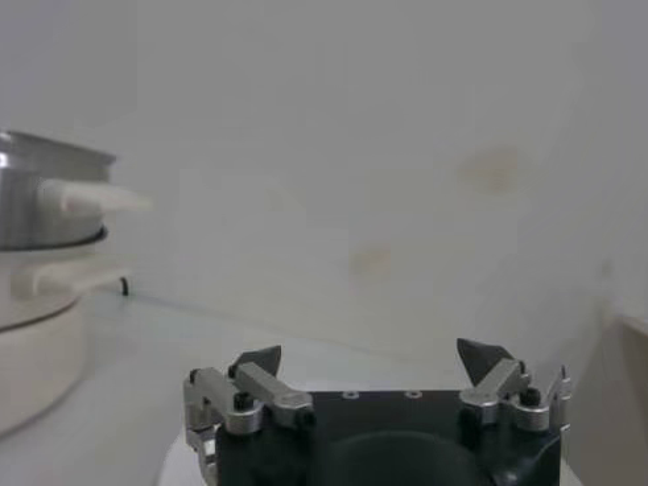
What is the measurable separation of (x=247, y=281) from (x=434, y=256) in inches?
11.45

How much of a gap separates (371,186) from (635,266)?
16.56 inches

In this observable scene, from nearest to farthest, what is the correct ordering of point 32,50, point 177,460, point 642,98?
point 177,460
point 642,98
point 32,50

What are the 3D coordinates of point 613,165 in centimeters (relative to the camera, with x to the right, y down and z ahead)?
(43.2, -11.6, 62.1)

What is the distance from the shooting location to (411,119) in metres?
0.643

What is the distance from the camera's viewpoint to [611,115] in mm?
616

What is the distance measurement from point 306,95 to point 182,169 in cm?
22.2

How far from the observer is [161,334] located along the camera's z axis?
58.4cm

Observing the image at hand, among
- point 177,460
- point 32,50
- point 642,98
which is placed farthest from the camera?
point 32,50

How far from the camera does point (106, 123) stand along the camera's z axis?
70.2 centimetres

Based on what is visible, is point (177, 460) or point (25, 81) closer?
point (177, 460)

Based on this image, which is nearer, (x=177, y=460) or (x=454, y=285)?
(x=177, y=460)

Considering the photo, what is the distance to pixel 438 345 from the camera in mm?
662

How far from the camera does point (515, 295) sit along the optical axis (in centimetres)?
64.6

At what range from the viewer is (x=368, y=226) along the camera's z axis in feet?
2.164

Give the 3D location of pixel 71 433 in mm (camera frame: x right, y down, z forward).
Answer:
(-203, 154, 359)

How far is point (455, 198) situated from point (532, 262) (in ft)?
0.499

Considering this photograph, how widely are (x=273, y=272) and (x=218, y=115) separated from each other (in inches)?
10.01

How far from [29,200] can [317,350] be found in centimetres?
42.4

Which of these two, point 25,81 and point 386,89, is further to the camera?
point 25,81

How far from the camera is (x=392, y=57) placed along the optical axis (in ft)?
2.101

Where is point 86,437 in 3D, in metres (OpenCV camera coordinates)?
(-0.191, 0.157, 0.358)

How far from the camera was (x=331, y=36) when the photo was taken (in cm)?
64.8
